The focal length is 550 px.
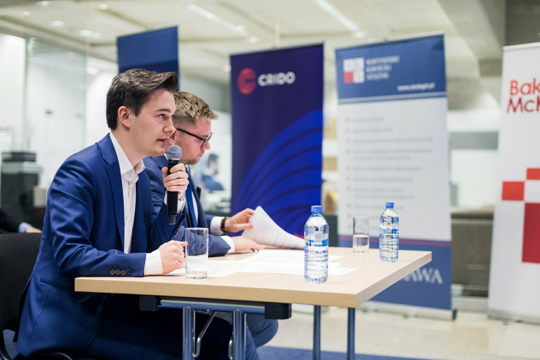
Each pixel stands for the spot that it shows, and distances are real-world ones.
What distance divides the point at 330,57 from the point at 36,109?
4055 mm

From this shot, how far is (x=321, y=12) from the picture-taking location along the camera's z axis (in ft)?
20.2

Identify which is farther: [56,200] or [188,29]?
[188,29]

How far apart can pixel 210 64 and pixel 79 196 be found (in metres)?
6.89

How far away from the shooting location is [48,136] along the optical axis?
5104 mm

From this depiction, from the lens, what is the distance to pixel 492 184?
5.00 m

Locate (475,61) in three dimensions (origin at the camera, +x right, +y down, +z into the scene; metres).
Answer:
(1.83, -1.06, 4.94)

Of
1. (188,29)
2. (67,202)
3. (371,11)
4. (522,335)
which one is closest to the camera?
(67,202)

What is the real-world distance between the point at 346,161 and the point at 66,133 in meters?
2.59

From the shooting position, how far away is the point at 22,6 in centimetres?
523

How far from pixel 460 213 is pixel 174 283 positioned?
13.3ft

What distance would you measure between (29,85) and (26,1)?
735mm

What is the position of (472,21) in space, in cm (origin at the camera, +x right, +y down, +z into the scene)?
(171, -134, 466)

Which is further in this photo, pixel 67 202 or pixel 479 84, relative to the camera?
pixel 479 84

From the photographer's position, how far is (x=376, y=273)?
5.32 ft

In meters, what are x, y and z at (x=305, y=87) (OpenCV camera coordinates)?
(0.25, -0.67, 4.01)

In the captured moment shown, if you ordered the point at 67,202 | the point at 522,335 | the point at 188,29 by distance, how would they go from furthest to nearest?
the point at 188,29 > the point at 522,335 > the point at 67,202

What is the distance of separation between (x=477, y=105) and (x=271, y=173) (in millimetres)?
2166

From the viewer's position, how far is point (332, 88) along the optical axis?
27.6 ft

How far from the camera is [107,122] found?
1763 millimetres

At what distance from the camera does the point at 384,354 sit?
11.4 feet

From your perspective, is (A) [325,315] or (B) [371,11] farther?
(B) [371,11]

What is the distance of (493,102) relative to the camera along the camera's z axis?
16.1ft
